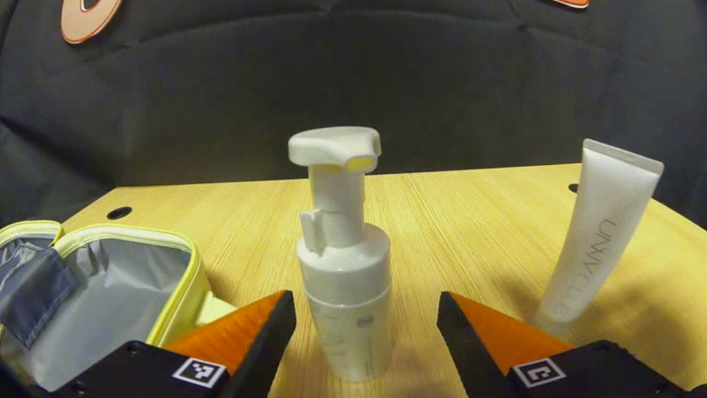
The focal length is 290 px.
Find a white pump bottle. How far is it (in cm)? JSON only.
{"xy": [343, 275], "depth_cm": 11.6}
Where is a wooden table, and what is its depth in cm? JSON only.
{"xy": [442, 219], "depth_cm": 39.8}
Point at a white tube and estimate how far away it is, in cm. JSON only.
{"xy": [599, 239], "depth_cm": 14.2}
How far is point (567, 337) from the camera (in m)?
0.177
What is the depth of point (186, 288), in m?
0.172
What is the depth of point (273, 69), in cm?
42.7
